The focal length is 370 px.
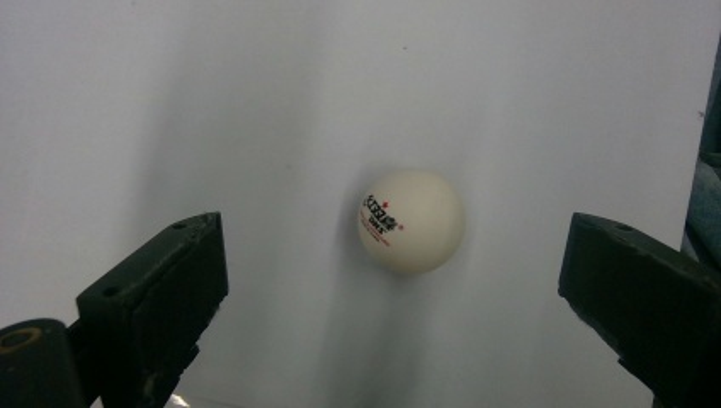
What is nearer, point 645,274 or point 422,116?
point 645,274

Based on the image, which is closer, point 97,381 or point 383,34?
point 97,381

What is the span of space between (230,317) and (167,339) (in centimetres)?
10.1

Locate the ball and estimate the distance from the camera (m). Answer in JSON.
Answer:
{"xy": [412, 223], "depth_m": 0.121}

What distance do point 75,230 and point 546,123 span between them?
21.5cm

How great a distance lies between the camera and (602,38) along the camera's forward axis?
0.16m

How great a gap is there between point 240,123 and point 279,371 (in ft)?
0.36

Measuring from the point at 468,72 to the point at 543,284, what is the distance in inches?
3.83

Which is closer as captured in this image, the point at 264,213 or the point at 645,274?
the point at 645,274

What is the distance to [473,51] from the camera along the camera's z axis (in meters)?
0.16

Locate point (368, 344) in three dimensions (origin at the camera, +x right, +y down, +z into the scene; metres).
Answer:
(0.004, 0.061, 0.160)

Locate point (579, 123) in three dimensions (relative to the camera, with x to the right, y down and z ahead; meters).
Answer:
(0.095, -0.034, 0.157)

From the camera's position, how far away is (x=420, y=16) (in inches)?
6.31

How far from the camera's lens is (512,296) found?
0.16 metres

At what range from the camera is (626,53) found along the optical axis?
0.16 m

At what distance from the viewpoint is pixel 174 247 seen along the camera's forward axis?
7.3 cm

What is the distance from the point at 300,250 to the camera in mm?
161

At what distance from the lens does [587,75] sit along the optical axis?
0.16 metres
